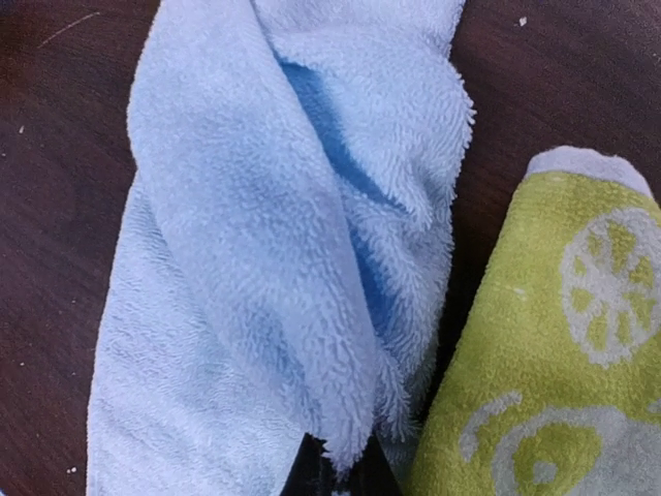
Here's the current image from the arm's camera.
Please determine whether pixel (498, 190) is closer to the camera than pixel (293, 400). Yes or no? No.
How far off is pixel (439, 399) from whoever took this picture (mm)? 83 millimetres.
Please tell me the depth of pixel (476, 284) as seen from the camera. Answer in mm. 108 millimetres.
